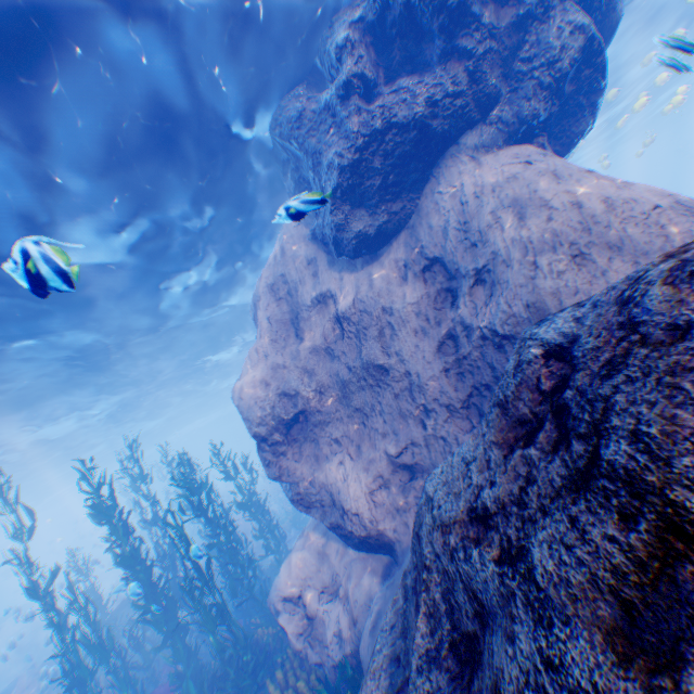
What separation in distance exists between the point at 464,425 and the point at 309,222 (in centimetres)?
674

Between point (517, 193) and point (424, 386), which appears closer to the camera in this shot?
point (517, 193)

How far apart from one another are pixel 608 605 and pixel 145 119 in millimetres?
9763

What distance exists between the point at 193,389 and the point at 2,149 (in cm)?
3005

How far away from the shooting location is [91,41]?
221 inches

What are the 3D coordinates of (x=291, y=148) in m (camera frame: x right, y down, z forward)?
(-1.41, -5.04, 8.79)

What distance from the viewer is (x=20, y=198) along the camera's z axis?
7309 mm

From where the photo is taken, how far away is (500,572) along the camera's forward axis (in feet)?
6.64

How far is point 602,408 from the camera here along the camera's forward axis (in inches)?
77.4

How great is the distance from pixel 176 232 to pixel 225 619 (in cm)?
1098

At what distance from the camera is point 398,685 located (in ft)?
11.0

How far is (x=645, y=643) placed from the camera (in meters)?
1.25

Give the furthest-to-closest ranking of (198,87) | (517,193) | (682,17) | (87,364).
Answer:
(682,17) → (87,364) → (198,87) → (517,193)

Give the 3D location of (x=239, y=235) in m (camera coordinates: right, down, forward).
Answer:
(-4.12, -4.25, 13.27)

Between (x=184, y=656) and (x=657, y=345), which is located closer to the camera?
(x=657, y=345)

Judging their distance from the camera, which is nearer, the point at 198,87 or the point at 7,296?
the point at 198,87

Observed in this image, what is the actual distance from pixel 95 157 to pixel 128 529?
9.38 m

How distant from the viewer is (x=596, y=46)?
6.15 meters

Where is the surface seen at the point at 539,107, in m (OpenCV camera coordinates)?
(3.56, -4.43, 6.43)

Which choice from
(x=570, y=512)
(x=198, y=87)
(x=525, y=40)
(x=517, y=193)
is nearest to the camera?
(x=570, y=512)

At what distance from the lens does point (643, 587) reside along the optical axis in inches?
51.8

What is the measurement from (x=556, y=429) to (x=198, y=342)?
22.4m

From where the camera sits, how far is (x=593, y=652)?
4.49 feet
